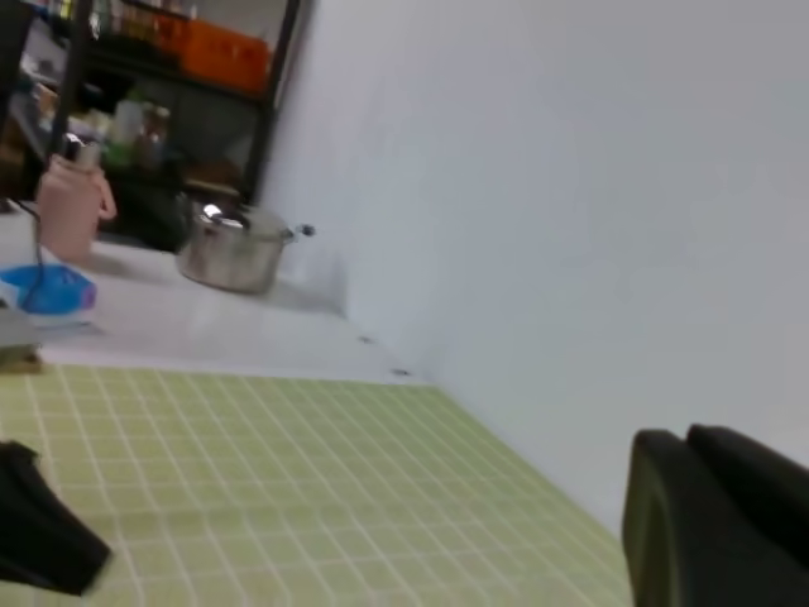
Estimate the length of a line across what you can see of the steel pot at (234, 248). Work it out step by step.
True size ≈ 17.8 cm
Edge pixels: (230, 291), (259, 207)
Size in pixels = √((259 − 230)² + (291 − 207)²) = 89 px
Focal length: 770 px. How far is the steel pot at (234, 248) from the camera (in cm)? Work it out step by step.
Depth = focal length × true size ÷ size in pixels = 770 × 17.8 ÷ 89 = 154.0 cm
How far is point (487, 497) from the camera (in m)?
0.944
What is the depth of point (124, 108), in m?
1.723
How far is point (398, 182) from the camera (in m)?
1.449
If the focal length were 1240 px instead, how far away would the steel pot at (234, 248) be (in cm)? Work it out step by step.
Depth = focal length × true size ÷ size in pixels = 1240 × 17.8 ÷ 89 = 248.0 cm
